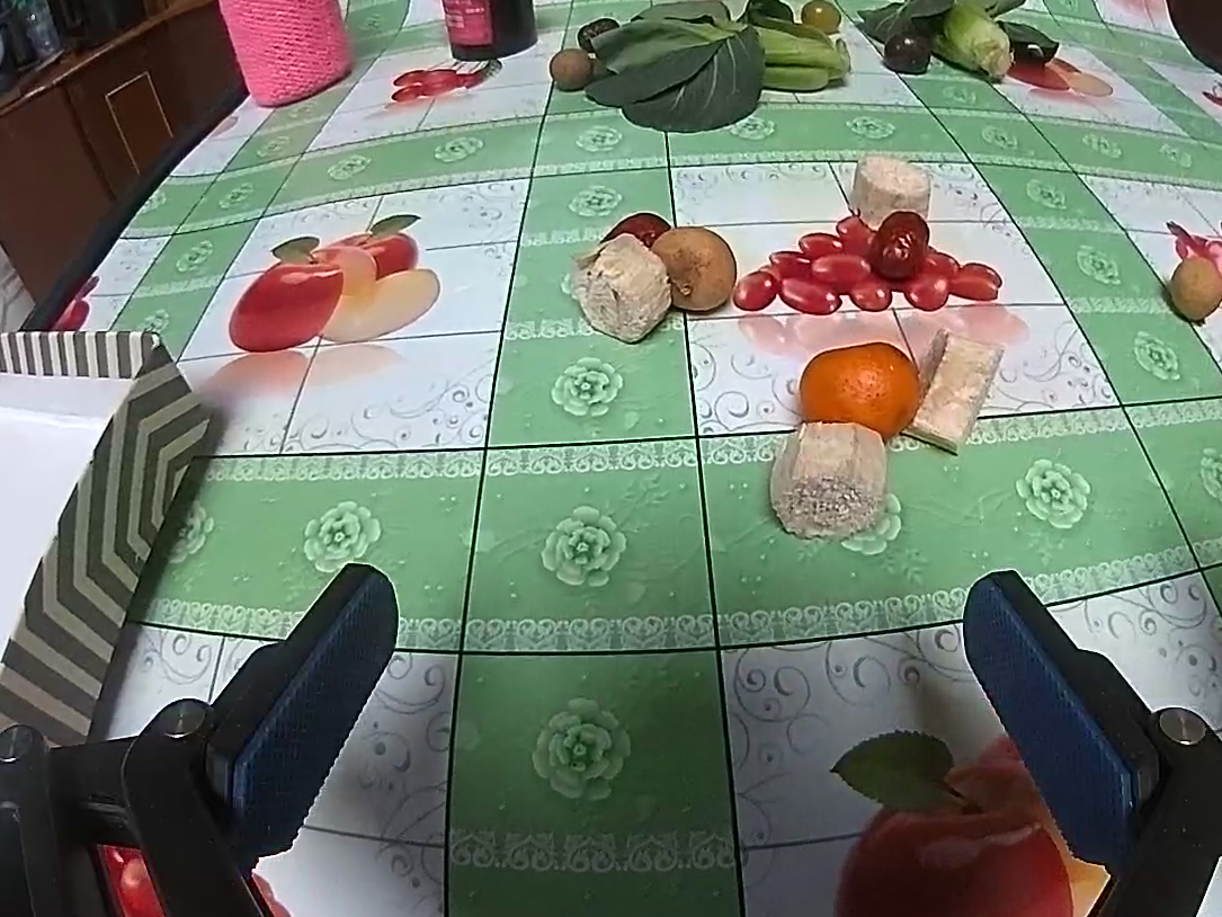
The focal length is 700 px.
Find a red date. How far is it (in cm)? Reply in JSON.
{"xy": [899, 243], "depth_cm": 22.2}
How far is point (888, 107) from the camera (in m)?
0.323
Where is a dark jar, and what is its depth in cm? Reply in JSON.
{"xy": [491, 5], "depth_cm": 36.1}
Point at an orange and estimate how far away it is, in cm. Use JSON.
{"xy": [859, 390], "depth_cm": 16.4}
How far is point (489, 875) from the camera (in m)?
0.110
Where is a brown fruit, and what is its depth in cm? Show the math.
Location: (696, 269)
Endpoints: (683, 227), (715, 310)
Size in the image = sqrt((715 - 683)**2 + (310 - 227)**2) = 89 px
True size ~ 2.7 cm
Distance from the camera = focal length * true size / size in the image = 700 * 2.7 / 89 = 21.2 cm
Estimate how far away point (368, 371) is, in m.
0.209
